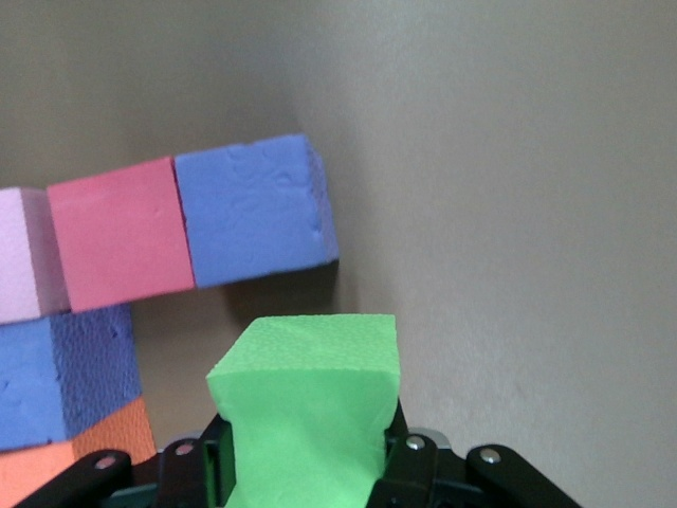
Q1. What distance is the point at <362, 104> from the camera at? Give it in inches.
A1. Approximately 9.1 inches

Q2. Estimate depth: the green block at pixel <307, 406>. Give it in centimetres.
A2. Approximately 12.0 centimetres

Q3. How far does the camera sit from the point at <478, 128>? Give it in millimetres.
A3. Approximately 228 millimetres

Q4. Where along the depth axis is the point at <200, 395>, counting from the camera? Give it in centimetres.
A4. Approximately 24.2 centimetres

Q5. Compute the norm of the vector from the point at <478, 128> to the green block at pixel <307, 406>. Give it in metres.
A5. Approximately 0.180 metres

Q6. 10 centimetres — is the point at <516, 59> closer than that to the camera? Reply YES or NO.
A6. NO

